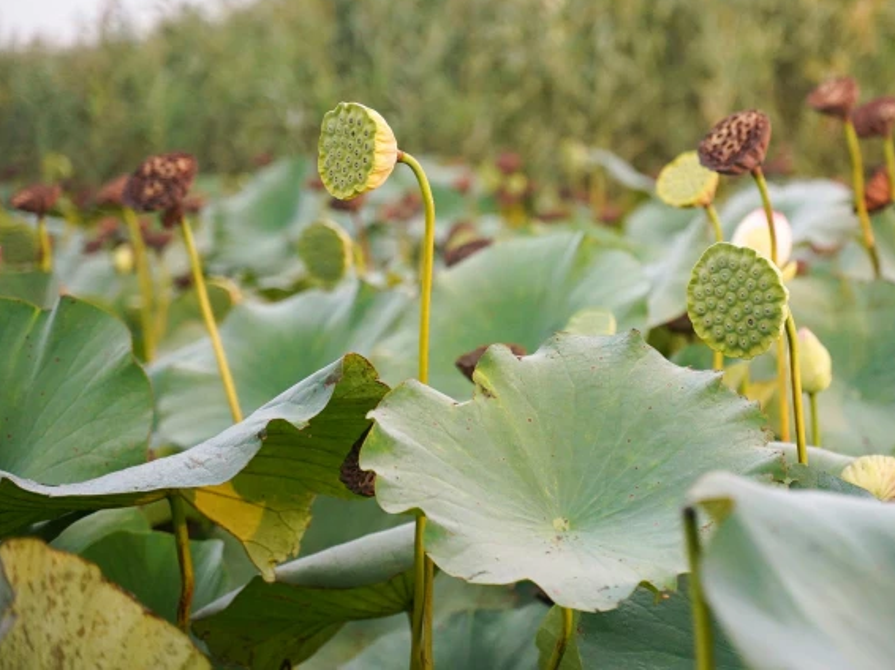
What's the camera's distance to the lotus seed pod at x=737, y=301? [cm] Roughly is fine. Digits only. 130
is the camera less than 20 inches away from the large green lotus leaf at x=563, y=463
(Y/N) N.
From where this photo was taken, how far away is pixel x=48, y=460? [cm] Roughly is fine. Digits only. 149
